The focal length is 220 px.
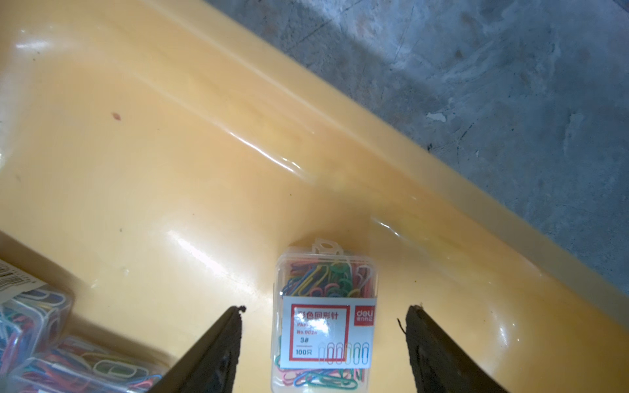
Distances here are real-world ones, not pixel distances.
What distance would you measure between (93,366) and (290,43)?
0.194 metres

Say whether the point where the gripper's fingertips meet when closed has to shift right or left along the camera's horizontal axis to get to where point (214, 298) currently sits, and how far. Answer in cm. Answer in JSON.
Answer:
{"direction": "left", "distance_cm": 6.3}

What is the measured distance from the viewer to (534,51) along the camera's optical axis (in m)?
0.122

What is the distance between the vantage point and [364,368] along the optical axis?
107 millimetres

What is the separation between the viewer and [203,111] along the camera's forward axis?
0.117m

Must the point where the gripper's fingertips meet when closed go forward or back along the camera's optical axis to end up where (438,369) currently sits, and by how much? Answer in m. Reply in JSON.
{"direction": "back", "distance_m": 0.022}

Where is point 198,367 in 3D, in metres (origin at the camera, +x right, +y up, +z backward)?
(-0.037, -0.049, -0.067)

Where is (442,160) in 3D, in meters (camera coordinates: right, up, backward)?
(0.071, 0.018, -0.129)

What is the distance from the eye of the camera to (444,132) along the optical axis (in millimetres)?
127

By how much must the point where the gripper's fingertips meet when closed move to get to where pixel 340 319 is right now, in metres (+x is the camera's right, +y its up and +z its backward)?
(0.009, -0.005, -0.009)

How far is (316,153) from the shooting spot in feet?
0.403

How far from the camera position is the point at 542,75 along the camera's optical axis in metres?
0.124

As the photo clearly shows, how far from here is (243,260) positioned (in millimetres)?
128

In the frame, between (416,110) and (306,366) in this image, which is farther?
(416,110)

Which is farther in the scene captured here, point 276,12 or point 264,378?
point 264,378

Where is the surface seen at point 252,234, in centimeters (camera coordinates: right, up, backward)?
(-3.9, -2.2, -12.7)

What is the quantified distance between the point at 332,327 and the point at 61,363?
5.61 inches

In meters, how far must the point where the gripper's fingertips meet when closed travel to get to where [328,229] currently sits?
0.046

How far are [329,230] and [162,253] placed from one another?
3.78 inches

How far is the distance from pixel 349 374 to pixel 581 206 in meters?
0.165

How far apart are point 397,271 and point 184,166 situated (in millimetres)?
135

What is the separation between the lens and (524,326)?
0.463ft

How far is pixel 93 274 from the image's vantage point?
12.5 centimetres

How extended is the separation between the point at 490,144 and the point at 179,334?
0.211 m

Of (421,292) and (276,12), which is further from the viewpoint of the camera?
(421,292)
